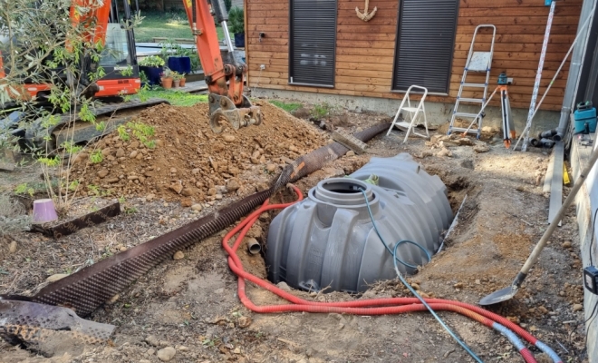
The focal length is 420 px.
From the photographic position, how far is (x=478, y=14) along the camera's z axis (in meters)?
8.00

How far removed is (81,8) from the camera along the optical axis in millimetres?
3209

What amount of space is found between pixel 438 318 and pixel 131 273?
2374 millimetres

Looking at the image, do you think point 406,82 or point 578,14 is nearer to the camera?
point 578,14

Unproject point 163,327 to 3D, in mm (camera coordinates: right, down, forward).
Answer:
(-932, 1000, 2859)

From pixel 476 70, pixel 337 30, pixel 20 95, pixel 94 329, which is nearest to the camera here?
pixel 94 329

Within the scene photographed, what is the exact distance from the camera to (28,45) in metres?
3.67

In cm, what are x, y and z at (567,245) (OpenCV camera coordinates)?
(233, 55, 361)

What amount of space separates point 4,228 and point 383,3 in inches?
312

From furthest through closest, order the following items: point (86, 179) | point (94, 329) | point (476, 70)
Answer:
point (476, 70), point (86, 179), point (94, 329)

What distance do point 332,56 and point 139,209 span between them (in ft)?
22.0

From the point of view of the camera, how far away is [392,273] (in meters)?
3.64

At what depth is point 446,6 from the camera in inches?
325

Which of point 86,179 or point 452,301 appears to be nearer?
point 452,301

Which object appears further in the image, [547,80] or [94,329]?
[547,80]

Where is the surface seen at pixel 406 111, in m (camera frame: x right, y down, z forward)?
(2.34, -1.53, 9.08)

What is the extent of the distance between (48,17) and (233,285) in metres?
2.68

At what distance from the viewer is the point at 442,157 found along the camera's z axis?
6859 mm

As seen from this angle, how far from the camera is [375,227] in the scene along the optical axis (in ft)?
12.1

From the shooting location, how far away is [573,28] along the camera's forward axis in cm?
733

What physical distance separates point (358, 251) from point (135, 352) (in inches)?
77.4

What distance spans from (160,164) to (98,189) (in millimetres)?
749

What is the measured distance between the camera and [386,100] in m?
9.39
